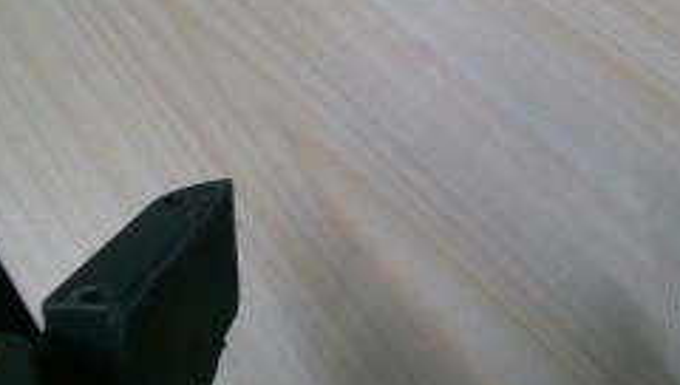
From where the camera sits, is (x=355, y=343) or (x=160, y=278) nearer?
(x=160, y=278)

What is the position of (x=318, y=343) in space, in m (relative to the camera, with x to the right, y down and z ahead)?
(-0.004, 0.031, 0.127)

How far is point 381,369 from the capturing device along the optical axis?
4.81 inches

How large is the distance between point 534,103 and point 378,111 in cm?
3.6

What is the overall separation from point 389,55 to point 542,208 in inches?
2.08

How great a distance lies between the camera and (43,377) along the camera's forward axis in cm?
6.7

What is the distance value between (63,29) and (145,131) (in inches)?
1.77

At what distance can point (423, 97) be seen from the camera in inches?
5.62

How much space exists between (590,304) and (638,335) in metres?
0.01

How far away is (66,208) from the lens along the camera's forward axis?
0.498 feet

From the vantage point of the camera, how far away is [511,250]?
0.12 m

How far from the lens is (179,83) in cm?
15.9

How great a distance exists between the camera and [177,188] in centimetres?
14.8

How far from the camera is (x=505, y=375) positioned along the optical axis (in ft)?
0.38

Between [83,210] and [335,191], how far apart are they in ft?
0.20

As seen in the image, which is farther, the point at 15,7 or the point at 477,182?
the point at 15,7

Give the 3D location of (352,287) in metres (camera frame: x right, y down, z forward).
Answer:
(0.003, 0.020, 0.130)

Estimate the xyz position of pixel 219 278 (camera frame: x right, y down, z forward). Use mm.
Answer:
(-17, 12, 89)

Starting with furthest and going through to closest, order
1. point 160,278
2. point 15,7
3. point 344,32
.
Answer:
point 15,7 → point 344,32 → point 160,278

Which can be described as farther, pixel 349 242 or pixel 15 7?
pixel 15 7

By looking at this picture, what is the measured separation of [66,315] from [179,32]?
0.12 m

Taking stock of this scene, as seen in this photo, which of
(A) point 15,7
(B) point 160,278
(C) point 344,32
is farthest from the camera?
(A) point 15,7

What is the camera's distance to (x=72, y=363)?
0.216 feet
